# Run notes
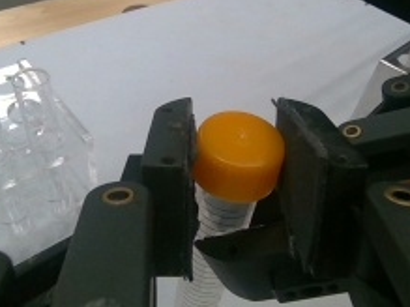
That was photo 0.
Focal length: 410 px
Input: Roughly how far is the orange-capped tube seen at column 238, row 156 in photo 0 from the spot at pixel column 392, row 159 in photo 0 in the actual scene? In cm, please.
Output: 5.0 centimeters
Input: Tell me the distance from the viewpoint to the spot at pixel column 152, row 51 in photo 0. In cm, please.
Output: 37.8 centimeters
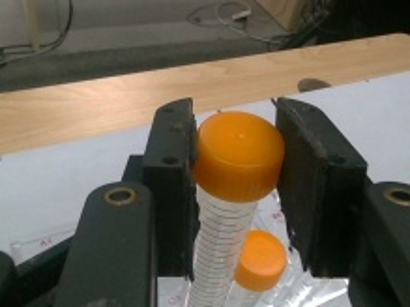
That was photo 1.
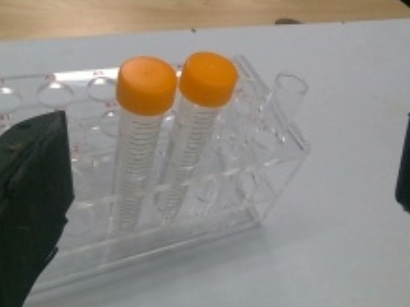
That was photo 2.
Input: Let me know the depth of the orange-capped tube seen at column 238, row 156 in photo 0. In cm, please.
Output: 9.5 centimeters
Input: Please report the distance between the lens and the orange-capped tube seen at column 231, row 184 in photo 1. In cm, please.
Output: 9.7 centimeters
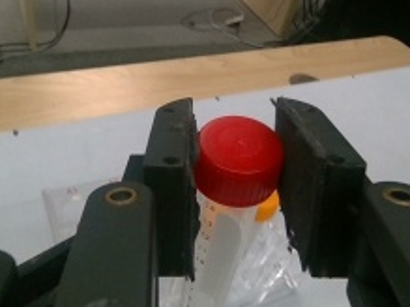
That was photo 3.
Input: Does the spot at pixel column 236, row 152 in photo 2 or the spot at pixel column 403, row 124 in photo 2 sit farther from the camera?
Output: the spot at pixel column 403, row 124 in photo 2
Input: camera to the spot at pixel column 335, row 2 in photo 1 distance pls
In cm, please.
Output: 144.8 centimeters
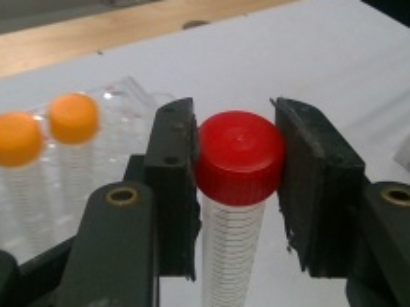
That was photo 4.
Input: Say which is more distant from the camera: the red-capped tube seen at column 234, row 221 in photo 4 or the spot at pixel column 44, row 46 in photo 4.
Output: the spot at pixel column 44, row 46 in photo 4
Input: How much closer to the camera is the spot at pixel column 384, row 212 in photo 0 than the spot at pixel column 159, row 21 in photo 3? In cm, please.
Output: 182.7 centimeters
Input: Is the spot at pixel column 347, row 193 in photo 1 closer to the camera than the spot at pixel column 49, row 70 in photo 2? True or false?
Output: true
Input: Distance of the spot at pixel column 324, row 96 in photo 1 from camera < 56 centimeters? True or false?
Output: true
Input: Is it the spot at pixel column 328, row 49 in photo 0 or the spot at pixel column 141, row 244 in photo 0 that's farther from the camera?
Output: the spot at pixel column 328, row 49 in photo 0
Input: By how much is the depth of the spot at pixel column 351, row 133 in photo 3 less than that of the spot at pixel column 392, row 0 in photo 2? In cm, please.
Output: 17.7 centimeters
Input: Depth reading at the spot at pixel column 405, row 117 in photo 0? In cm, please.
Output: 11.3 centimeters
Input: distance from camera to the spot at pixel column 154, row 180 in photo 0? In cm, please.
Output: 7.9 centimeters
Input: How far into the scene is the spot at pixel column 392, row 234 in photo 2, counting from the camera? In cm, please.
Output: 28.3 centimeters
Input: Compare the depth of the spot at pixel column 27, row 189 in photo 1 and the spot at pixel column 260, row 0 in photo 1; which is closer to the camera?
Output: the spot at pixel column 27, row 189 in photo 1
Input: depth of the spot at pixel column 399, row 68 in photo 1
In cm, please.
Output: 54.8 centimeters
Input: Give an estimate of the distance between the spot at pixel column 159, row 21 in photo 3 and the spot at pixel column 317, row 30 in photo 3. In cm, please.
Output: 74.9 centimeters
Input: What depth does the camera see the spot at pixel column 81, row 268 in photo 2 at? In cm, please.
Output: 21.4 centimeters
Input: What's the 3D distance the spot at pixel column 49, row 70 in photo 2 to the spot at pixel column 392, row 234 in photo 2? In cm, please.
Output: 27.4 centimeters
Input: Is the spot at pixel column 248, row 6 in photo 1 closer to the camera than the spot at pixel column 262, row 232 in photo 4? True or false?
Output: false
